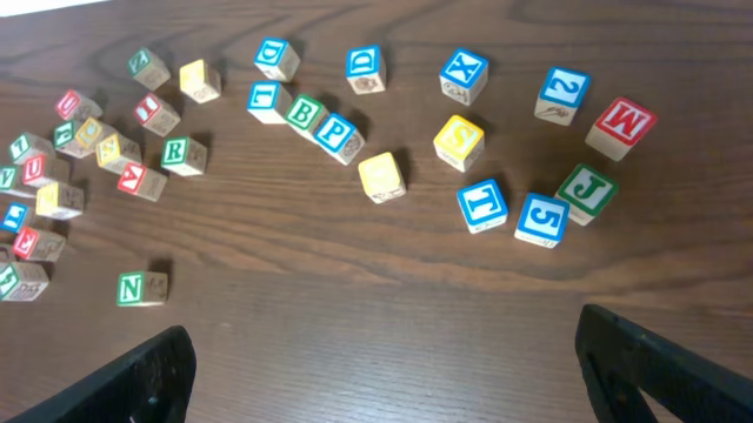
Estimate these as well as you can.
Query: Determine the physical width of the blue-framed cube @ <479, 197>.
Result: From the image, the width of the blue-framed cube @ <479, 197> is estimated at 0.031 m.
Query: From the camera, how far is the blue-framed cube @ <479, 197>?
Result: From the lens, the blue-framed cube @ <479, 197> is about 0.287 m away.
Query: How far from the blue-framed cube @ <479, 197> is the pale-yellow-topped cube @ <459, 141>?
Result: The actual distance between the pale-yellow-topped cube @ <459, 141> and the blue-framed cube @ <479, 197> is close to 0.050 m.
